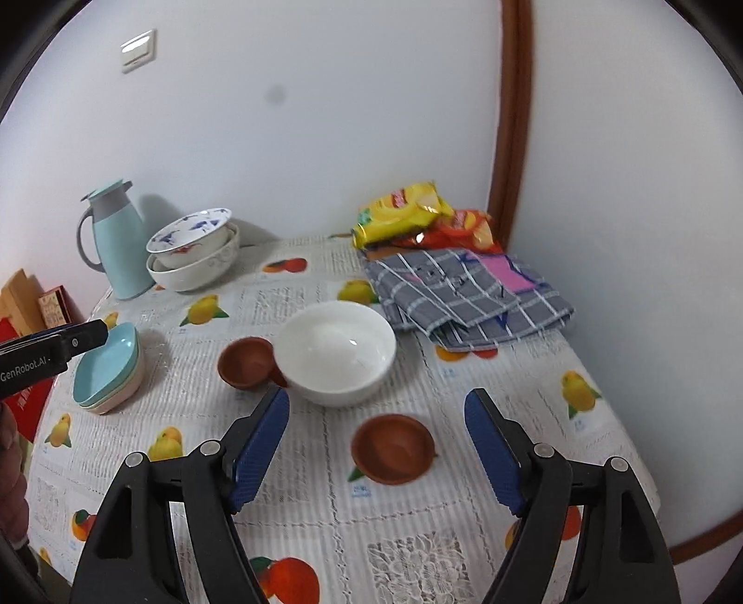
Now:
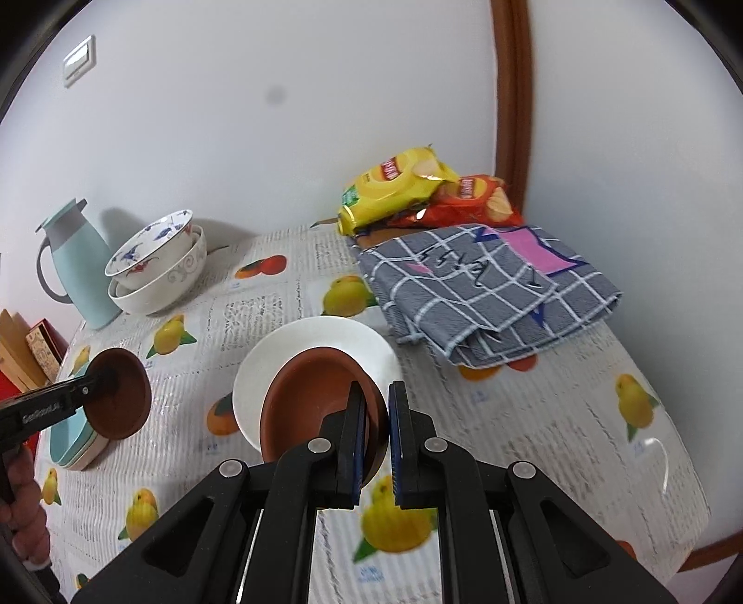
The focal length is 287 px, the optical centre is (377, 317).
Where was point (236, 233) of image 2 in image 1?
[263, 235]
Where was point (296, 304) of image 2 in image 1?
[316, 296]
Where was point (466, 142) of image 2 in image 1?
[465, 180]
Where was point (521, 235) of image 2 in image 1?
[497, 261]
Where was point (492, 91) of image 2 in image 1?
[492, 136]
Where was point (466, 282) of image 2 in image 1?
[448, 291]
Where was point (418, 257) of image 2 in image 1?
[414, 270]
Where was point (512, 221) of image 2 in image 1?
[493, 250]
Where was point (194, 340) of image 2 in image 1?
[226, 315]
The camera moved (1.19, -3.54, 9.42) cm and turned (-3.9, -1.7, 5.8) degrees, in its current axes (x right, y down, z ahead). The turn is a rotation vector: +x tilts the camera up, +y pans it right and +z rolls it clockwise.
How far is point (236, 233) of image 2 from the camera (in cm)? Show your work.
In image 1: (263, 235)
Lens distortion: too large to triangulate
Depth by eye ≈ 48.3 cm
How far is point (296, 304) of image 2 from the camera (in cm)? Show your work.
In image 1: (316, 296)
Lens distortion: small
Corrected for the turn = (316, 296) rotated by (3.9, 1.7, -5.8) degrees = (322, 282)
Shift in x = 322 − 296 = 26 px
Pixels from centre = 322 − 377 = -55 px
Depth = (focal length × move right − pixels from centre × move ahead) / shift = (287 × 1.19 − (-55) × 9.42) / 26 = (341.53 − (-518.1)) / 26 = 859.63 / 26 = 33.1 cm
